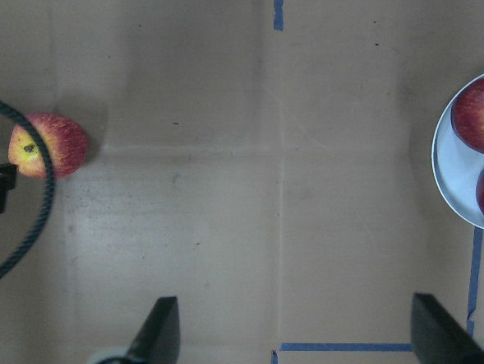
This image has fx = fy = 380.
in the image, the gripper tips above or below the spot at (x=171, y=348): above
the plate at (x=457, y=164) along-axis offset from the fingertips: 27.1 centimetres
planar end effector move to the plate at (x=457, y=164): right by 20.0 centimetres; up by 3.4 centimetres
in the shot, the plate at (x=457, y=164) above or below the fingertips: above
